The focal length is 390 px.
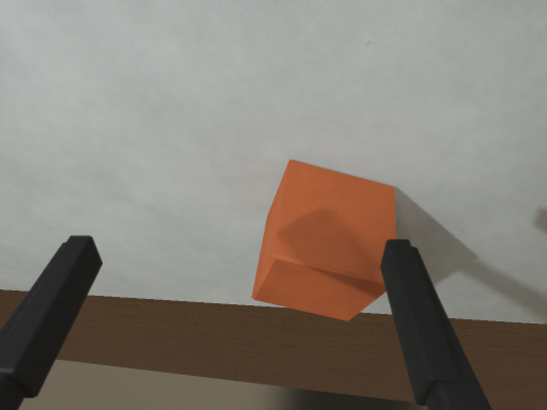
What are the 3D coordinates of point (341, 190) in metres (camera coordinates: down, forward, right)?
(-0.007, 0.179, 0.031)

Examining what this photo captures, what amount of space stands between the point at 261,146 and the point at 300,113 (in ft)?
0.093

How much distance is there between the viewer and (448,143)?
162 millimetres

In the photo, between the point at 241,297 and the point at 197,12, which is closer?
the point at 197,12

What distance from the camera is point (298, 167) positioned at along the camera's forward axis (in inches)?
7.14

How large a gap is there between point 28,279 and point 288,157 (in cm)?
34.3

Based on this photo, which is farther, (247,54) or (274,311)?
(274,311)

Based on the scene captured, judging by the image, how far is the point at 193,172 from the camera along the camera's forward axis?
20.4 centimetres

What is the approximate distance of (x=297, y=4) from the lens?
0.124 metres

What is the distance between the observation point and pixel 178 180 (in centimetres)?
21.3

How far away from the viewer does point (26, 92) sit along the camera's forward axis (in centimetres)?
17.4

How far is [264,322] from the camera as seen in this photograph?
8.631 feet

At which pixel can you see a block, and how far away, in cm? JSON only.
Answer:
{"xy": [325, 242], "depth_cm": 16.2}

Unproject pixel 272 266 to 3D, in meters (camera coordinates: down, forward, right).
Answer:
(0.026, 0.161, 0.000)

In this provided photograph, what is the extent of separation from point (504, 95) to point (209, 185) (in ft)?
0.464

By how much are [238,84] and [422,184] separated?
9.8 cm

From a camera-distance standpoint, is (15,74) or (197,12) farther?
(15,74)

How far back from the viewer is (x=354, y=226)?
6.68 inches
